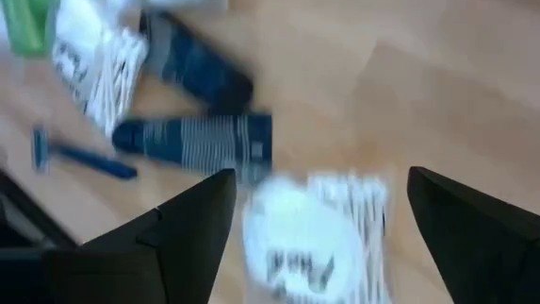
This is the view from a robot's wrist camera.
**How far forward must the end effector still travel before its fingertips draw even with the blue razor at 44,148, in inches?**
6.3 inches from the fingertips.

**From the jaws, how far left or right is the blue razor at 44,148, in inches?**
It's 9.7 inches to the left.

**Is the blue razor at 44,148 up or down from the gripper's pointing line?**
Move the gripper down.

